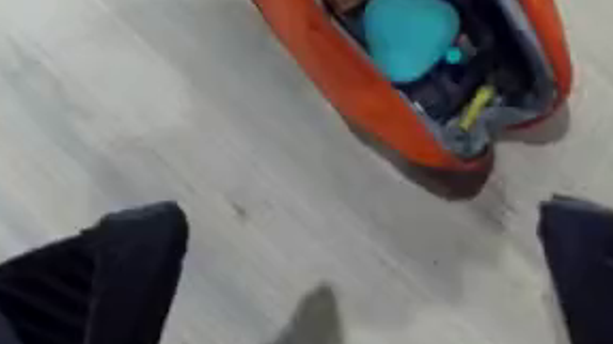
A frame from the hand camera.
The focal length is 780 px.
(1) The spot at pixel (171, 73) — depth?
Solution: 39.9 cm.
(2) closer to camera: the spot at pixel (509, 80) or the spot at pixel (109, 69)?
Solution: The spot at pixel (509, 80).
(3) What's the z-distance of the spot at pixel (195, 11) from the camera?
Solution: 40.4 cm.
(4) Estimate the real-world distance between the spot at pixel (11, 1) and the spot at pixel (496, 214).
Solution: 27.4 cm.
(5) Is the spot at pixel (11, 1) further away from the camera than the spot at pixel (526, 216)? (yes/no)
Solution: Yes.
